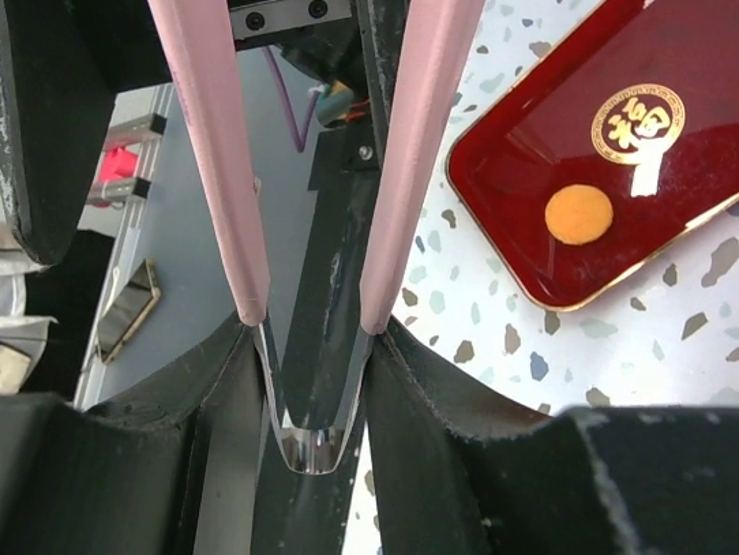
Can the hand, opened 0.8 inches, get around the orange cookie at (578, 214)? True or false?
false

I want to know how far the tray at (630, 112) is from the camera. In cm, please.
around 35.6 centimetres

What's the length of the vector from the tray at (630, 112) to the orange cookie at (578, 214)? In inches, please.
around 3.0 inches

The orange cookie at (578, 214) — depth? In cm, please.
around 35.6 centimetres

